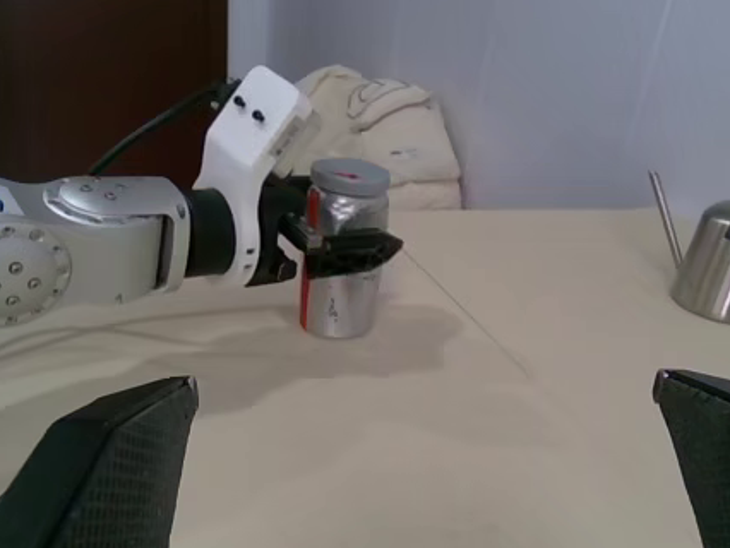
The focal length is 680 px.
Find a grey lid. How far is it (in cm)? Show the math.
Location: (341, 175)
Endpoints: (310, 171), (390, 182)
Size in the image = √((390 - 310)² + (182 - 171)²) = 81 px
Actual size ≈ 4.8 cm
Depth = focal length · actual size / size in the image = 680 · 4.8 / 81 = 40.3 cm
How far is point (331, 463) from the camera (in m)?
0.338
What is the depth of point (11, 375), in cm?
36.6
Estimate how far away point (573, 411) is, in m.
0.410
